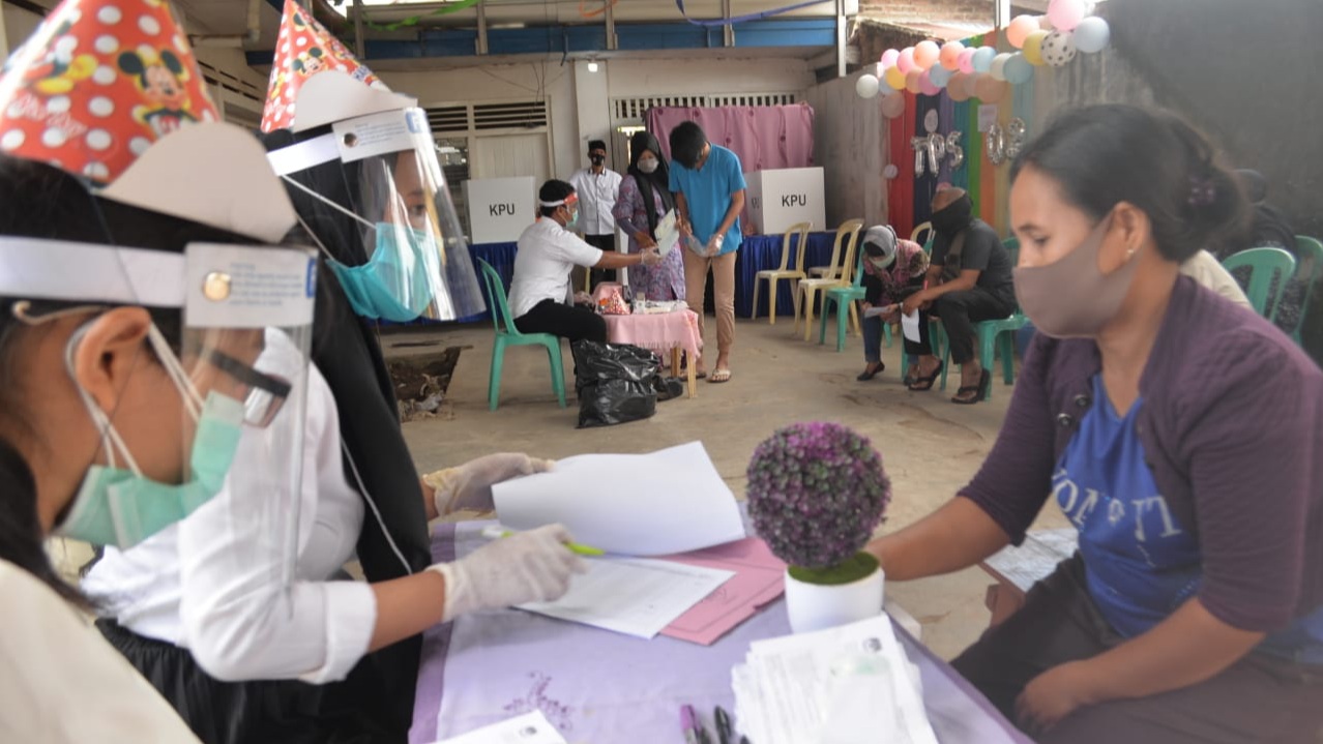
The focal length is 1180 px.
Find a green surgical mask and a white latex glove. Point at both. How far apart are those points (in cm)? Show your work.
Green surgical mask: pixel (138, 493), depth ≈ 79.9 cm
White latex glove: pixel (510, 572), depth ≈ 106.5 cm
Gap in the image plane ≈ 24.1 cm
Depth gap = 106.5 − 79.9 = 26.6 cm
Distance = √(gap in the image plane² + depth gap²) = √(24.1² + 26.6²) = 35.9 cm
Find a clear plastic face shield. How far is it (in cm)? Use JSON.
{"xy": [394, 217], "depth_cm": 141.2}
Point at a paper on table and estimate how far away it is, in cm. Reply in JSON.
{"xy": [627, 502], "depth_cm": 122.8}
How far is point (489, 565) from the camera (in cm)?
106.4
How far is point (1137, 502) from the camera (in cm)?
108.5
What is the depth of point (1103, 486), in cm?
111.7
